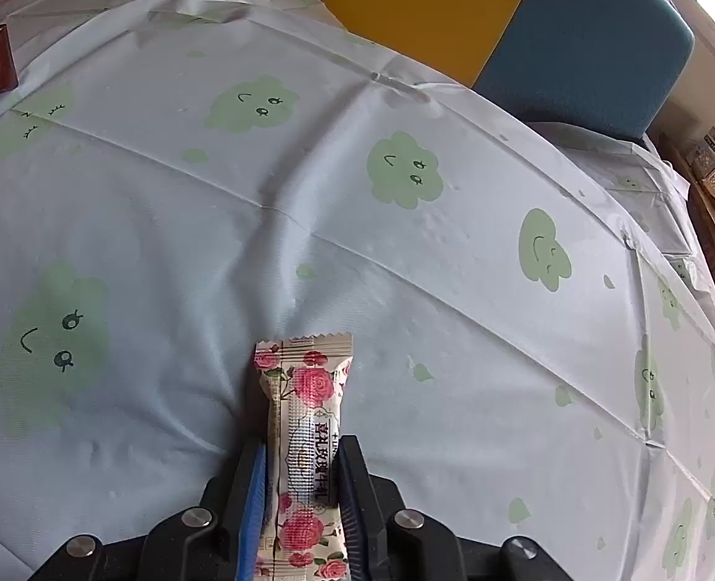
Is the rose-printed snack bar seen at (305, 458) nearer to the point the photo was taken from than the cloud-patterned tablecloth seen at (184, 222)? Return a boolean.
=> True
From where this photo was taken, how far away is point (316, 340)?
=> Depth: 127 millimeters.
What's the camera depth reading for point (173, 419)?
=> 105 millimeters from the camera.
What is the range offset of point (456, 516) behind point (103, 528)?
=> 42 millimeters more distance.
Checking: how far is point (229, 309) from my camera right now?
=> That's 131 millimeters.
